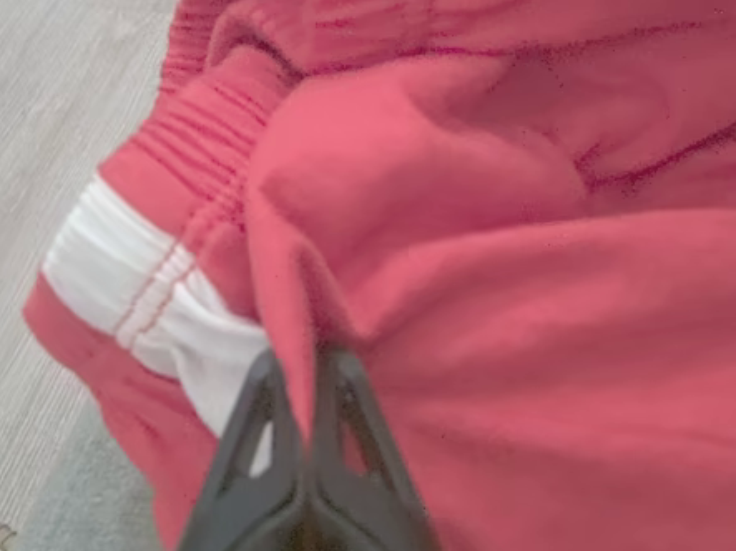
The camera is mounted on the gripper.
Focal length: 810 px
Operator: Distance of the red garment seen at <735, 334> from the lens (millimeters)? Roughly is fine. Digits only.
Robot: 122
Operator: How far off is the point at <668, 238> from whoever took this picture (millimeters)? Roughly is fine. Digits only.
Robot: 119
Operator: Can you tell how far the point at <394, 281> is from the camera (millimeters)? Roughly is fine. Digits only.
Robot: 112
